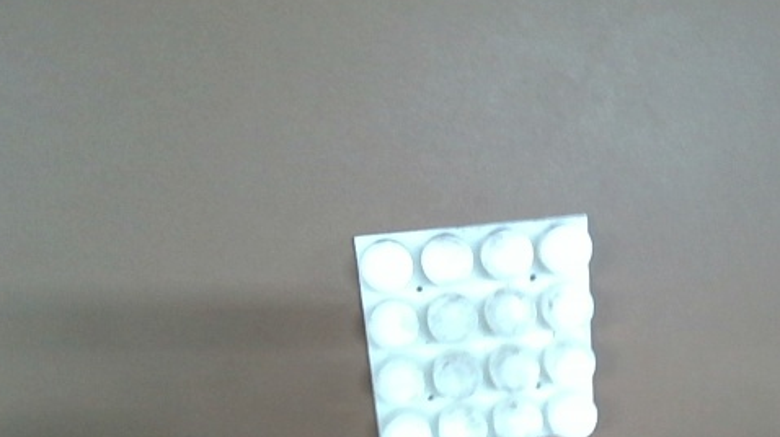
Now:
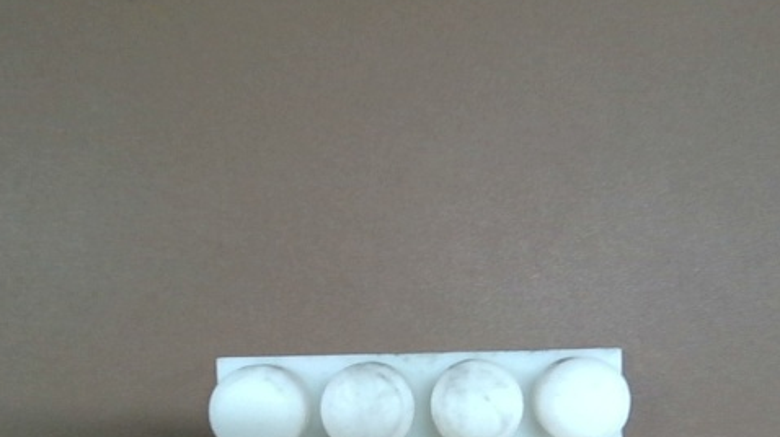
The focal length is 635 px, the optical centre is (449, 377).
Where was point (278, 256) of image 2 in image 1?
[381, 172]
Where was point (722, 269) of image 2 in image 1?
[647, 161]
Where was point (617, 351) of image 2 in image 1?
[585, 216]
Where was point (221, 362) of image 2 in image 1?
[357, 240]
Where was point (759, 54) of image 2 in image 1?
[671, 17]
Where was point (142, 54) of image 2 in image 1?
[285, 46]
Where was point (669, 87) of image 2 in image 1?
[615, 44]
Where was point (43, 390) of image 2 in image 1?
[250, 264]
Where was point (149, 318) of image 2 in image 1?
[308, 216]
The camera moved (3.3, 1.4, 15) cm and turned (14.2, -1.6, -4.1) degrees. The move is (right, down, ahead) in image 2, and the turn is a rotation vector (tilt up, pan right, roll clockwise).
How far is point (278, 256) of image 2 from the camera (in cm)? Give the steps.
Match in image 1: (381, 172)
Lens distortion: small
Corrected for the turn = (381, 172) rotated by (-14.2, 1.6, 4.1) degrees = (410, 333)
Parallax in x = 410 - 278 = 132 px
Pixels from centre = 410 - 449 = -39 px
Depth = (focal length * move right - pixels from centre * move ahead) / parallax = (635 * 3.3 - (-39) * 15) / 132 = (2095.5 - (-585)) / 132 = 2680.5 / 132 = 20.3 cm
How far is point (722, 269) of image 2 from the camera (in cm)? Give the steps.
Match in image 1: (647, 161)
Lens distortion: small
Corrected for the turn = (647, 161) rotated by (-14.2, 1.6, 4.1) degrees = (666, 339)
Parallax in y = 339 - 269 = 70 px
Pixels from centre = 339 - 377 = -38 px
Depth = (focal length * move down - pixels from centre * move ahead) / parallax = (635 * 1.4 - (-38) * 15) / 70 = (889 - (-570)) / 70 = 1459 / 70 = 20.8 cm
